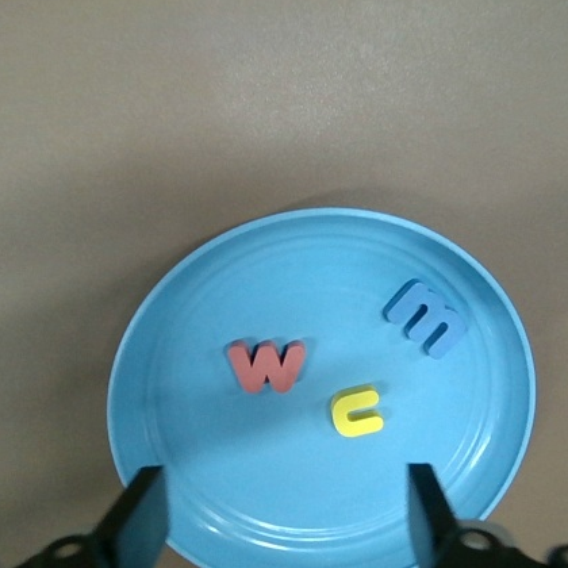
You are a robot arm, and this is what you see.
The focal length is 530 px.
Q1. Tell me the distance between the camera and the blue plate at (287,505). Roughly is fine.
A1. roughly 27cm

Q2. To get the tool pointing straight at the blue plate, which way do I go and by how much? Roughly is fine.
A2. 1cm to the left, then 6cm down

